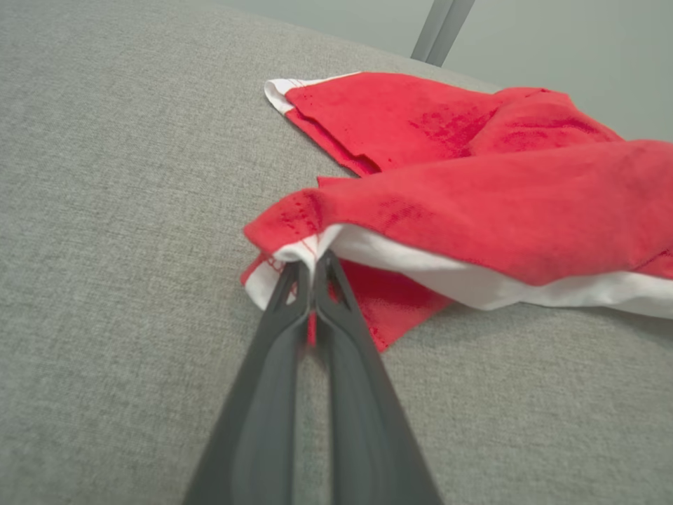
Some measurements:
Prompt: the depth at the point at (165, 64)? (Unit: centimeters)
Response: 20.1

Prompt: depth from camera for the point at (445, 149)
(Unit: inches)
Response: 8.3

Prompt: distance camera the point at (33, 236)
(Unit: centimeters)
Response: 11.4

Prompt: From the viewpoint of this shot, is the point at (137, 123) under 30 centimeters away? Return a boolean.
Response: true

